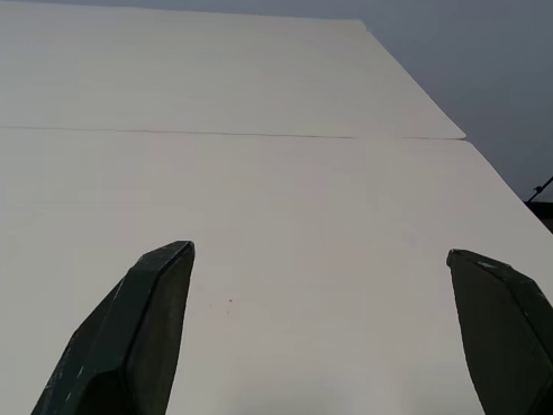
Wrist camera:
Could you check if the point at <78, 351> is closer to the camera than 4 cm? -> No
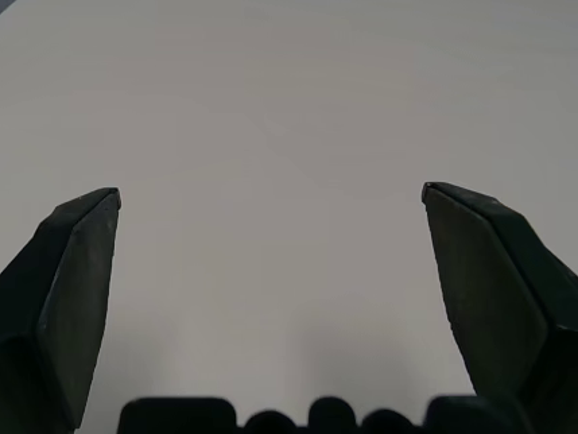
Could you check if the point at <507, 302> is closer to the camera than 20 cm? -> Yes
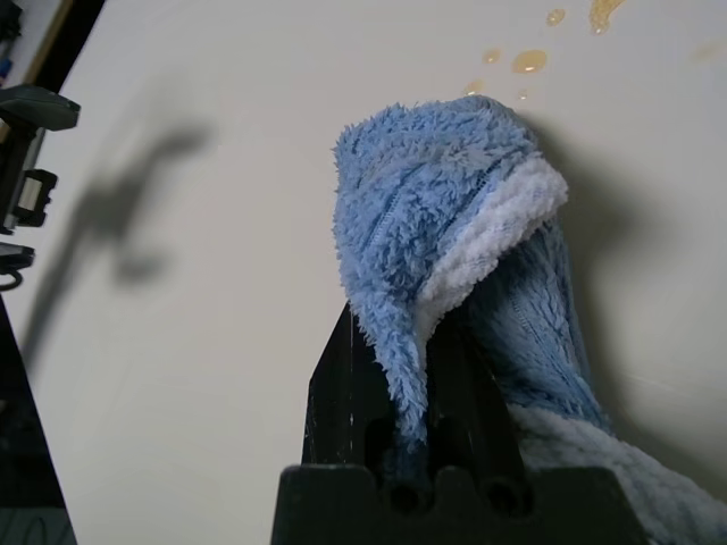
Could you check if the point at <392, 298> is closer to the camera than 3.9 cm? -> No
